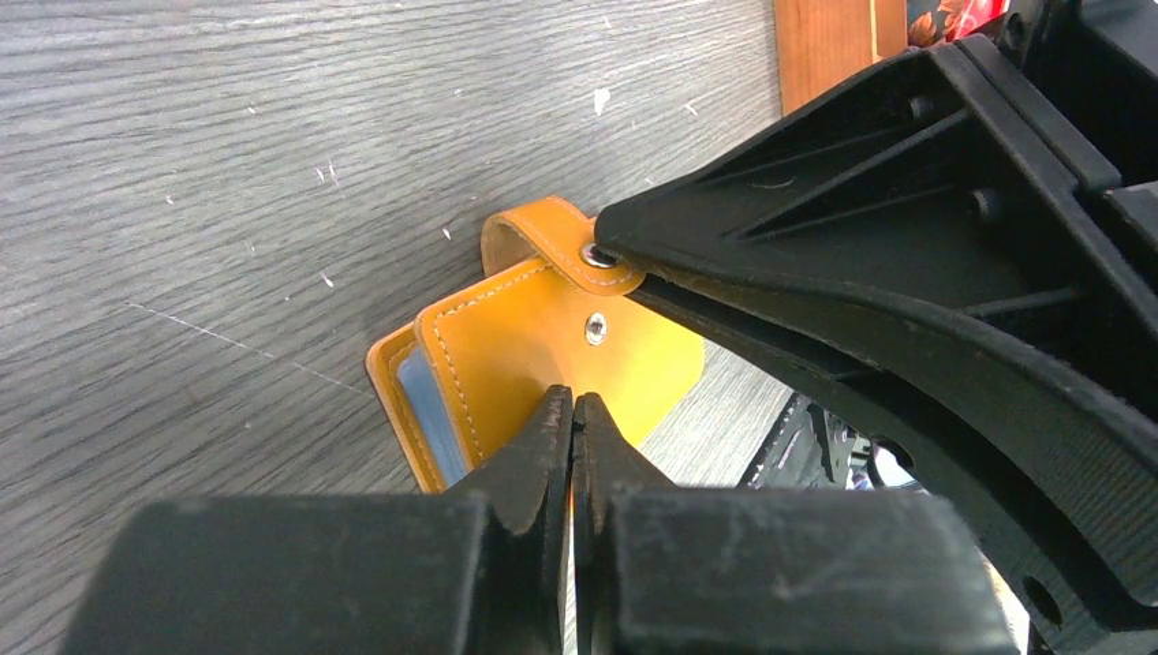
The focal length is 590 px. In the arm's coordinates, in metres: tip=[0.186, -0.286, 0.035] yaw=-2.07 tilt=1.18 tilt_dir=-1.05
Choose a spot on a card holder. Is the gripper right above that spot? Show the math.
Card holder: at (544, 328)
Where the gripper would land: (500, 397)
Offset right in the image ≈ -0.009 m (measured in the arm's xy plane; from this camera angle, the point appears right of the landing spot)
Offset up in the image ≈ 0.018 m
Image right, in the arm's axes = (cos(yaw), sin(yaw)) = (cos(-2.07), sin(-2.07)) = (-0.479, -0.878)
Image up, in the arm's axes = (-sin(yaw), cos(yaw)) = (0.878, -0.479)
Move = offset right × image right + offset up × image up = -0.009 × (-0.479, -0.878) + 0.018 × (0.878, -0.479) = (0.020, -0.001) m
New position = tip + move = (0.186, -0.286) + (0.020, -0.001) = (0.206, -0.287) m
Distance to move = √(0.020² + (-0.001)²) = 0.02002 m
Lined up (within 0.02 m)? 0.02002 ≥ 0.02, so no
